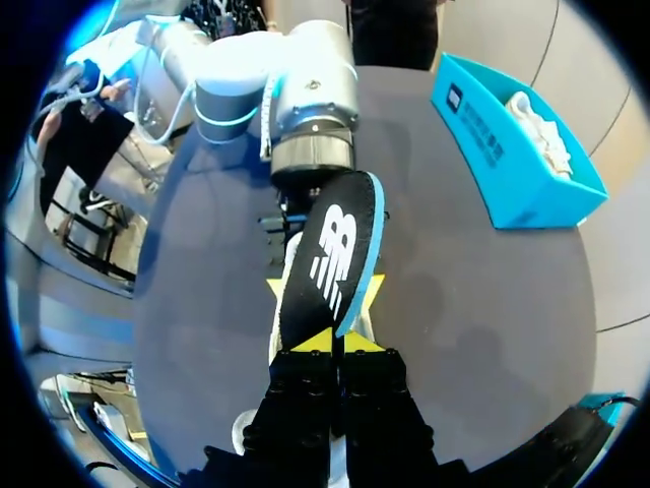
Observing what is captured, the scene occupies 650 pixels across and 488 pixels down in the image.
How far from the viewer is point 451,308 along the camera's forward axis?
23.5 centimetres

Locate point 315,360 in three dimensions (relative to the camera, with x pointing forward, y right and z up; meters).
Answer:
(0.083, -0.010, -0.047)

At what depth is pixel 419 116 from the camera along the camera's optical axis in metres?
0.371

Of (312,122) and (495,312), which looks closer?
(312,122)

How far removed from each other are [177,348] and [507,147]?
55.8 centimetres

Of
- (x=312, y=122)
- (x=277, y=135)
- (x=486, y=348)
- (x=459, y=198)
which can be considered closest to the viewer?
(x=312, y=122)

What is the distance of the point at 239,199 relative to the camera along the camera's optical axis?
0.308 m

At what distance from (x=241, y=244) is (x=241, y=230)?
0.075 feet

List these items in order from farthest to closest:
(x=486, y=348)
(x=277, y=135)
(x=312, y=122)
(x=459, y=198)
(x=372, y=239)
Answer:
(x=277, y=135) → (x=459, y=198) → (x=486, y=348) → (x=312, y=122) → (x=372, y=239)

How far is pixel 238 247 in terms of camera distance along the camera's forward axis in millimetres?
279

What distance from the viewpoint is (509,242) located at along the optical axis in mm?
261

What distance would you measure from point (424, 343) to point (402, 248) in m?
0.122

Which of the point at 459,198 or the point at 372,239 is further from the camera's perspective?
the point at 459,198

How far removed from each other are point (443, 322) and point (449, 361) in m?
0.051

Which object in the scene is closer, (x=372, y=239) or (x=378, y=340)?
(x=372, y=239)

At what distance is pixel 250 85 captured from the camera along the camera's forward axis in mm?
173

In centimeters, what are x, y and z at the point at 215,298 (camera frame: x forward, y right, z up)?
(25.3, -16.9, -6.6)

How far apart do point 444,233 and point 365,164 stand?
162 mm

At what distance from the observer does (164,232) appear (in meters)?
0.298

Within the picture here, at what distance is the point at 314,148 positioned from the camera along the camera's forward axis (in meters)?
0.134

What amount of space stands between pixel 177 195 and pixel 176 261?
0.487ft

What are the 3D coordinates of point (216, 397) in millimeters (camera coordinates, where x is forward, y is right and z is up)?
(202, -165, -198)

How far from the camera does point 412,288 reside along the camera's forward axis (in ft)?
0.813
